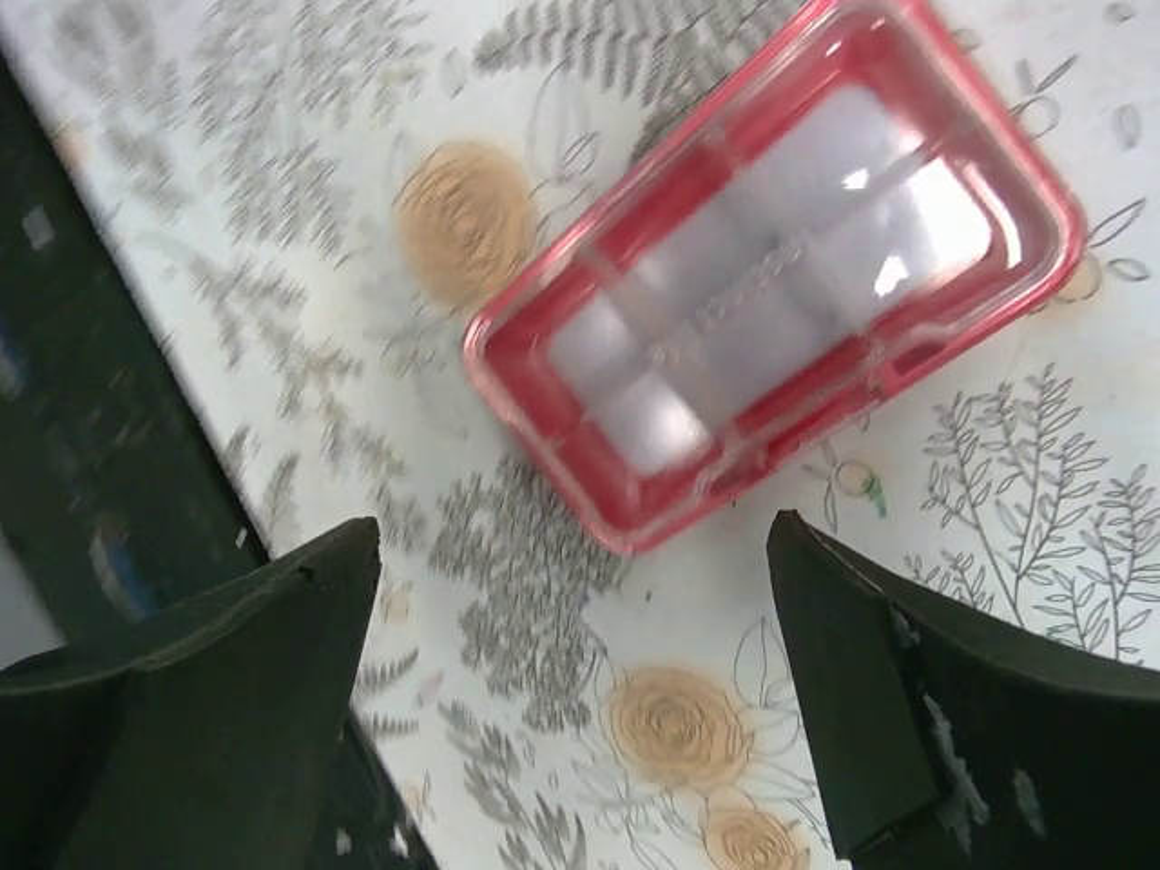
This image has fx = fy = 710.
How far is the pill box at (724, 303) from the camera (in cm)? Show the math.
Real size ≈ 11.8 cm
Endpoints: (529, 451), (997, 99)
Size in pixels = √((997 - 529)² + (451 - 99)²) = 586 px
Distance from the camera = focal length · real size / size in pixels = 710 · 11.8 / 586 = 14.3 cm
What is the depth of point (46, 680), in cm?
6.6
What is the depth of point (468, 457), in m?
0.197
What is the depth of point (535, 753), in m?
0.218
